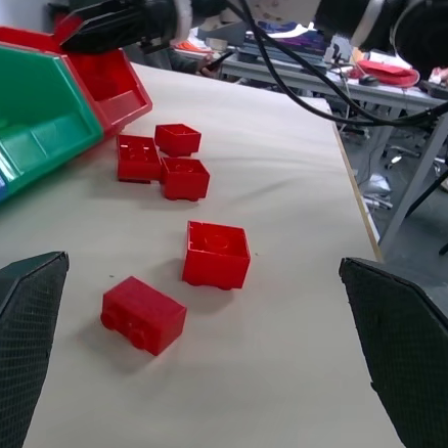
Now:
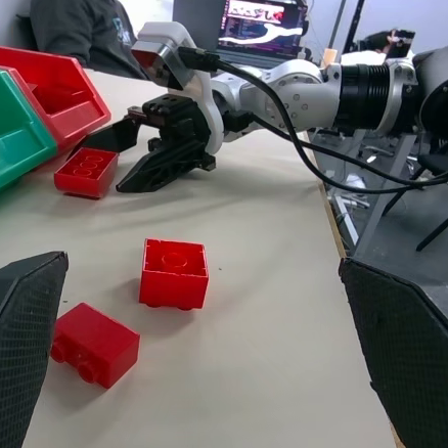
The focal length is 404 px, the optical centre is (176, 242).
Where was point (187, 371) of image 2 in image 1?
[229, 345]
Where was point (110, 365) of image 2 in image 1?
[159, 334]
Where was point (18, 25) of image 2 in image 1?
[50, 13]
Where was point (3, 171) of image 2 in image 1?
[55, 153]
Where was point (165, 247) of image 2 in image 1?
[207, 228]
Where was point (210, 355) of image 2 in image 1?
[249, 332]
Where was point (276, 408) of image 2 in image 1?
[313, 382]
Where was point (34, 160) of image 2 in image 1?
[80, 143]
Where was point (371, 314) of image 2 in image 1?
on the gripper
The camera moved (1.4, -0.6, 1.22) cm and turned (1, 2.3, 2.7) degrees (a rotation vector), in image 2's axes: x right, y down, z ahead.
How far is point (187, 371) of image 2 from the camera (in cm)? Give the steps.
Same point in image 1: (229, 345)
Lens distortion: small
Corrected for the turn = (229, 345) rotated by (-1, -2.3, -2.7) degrees = (218, 350)
Parallax in x = 218 − 187 = 31 px
Pixels from centre = 218 − 176 = 42 px
Depth = (focal length × move right − pixels from centre × move ahead) / parallax = (404 × 1.4 − 42 × 1.22) / 31 = (565.6 − 51.24) / 31 = 514.36 / 31 = 16.6 cm
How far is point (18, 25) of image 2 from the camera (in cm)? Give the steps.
Same point in image 1: (50, 13)
Lens distortion: too large to triangulate
Estimated depth ≈ 107.8 cm
